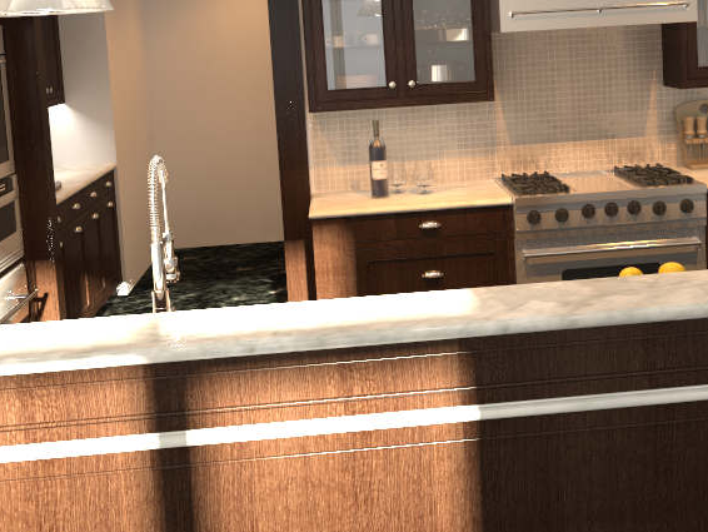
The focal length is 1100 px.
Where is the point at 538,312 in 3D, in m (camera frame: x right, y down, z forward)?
(0.40, 0.10, 2.43)

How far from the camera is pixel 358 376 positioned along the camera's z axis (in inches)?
95.7

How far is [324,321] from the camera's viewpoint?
2.50 m

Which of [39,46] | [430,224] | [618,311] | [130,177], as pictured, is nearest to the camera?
[618,311]

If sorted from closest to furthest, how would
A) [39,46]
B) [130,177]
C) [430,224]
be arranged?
[430,224] → [39,46] → [130,177]

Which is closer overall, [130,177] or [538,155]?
[538,155]

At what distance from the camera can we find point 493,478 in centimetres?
249

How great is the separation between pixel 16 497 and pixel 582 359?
1235 mm

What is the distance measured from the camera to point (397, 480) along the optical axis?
97.7 inches

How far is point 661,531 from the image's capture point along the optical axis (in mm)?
2521

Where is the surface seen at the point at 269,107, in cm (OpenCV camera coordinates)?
(-70, -131, 908)

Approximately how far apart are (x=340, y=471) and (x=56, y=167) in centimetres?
561

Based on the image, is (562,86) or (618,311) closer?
(618,311)

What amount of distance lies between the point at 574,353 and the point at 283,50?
3438 millimetres

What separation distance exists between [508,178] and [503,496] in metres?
3.33

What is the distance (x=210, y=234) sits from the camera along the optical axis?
366 inches

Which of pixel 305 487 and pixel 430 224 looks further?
pixel 430 224

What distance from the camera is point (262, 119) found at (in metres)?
9.10

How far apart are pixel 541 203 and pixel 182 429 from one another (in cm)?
292

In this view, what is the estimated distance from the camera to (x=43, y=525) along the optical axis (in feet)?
8.15

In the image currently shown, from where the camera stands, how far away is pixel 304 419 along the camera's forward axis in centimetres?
244

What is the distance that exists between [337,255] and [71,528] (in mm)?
2748

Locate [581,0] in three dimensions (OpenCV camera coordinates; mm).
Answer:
(1038, -1208, 4904)
